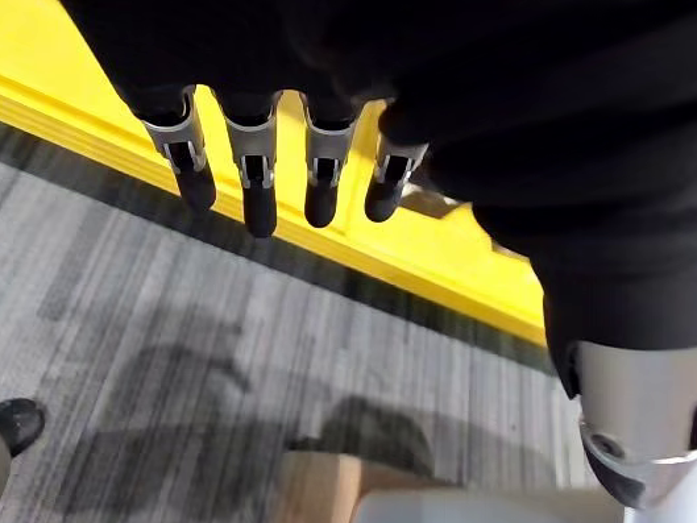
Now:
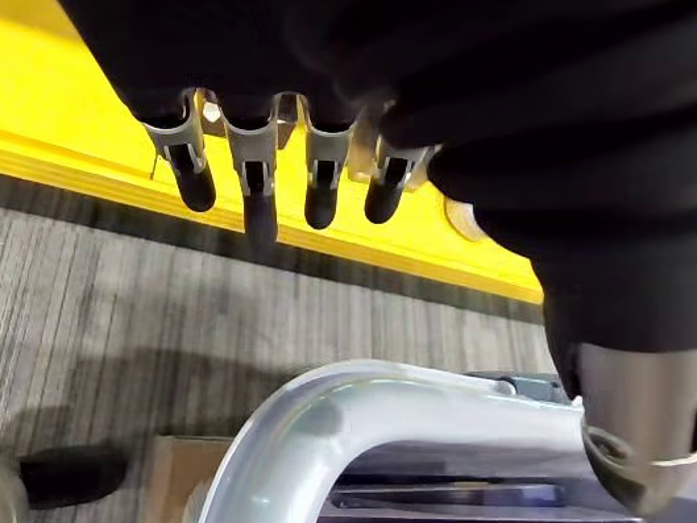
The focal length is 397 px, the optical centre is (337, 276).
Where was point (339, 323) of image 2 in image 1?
[442, 373]
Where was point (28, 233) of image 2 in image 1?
[209, 259]
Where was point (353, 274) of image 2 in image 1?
[456, 329]
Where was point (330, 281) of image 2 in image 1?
[436, 332]
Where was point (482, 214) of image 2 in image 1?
on the gripper
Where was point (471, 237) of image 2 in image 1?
hidden
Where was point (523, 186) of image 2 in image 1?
on the gripper
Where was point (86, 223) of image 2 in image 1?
[251, 256]
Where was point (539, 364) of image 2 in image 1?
hidden
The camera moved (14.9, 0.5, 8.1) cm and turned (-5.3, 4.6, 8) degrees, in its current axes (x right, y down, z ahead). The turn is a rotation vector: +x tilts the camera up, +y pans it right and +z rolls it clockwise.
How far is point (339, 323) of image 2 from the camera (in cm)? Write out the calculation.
Match in image 1: (442, 373)
Lens distortion: small
With the camera's turn undone = (442, 373) rotated by (5.3, -4.6, -8) degrees = (417, 321)
Parallax in x = 417 - 339 = 78 px
Pixels from centre = 417 - 337 = 80 px
Depth = (focal length * move right - pixels from centre * move ahead) / parallax = (397 * 14.9 - 80 * 8.1) / 78 = (5915.3 - 648) / 78 = 5267.3 / 78 = 67.5 cm
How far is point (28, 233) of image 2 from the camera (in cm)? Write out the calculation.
Match in image 1: (209, 259)
Lens distortion: small
With the camera's turn undone = (209, 259) rotated by (5.3, -4.6, -8) degrees = (168, 242)
Parallax in x = 168 - 28 = 140 px
Pixels from centre = 168 - 337 = -169 px
Depth = (focal length * move right - pixels from centre * move ahead) / parallax = (397 * 14.9 - (-169) * 8.1) / 140 = (5915.3 - (-1368.9)) / 140 = 7284.2 / 140 = 52.0 cm
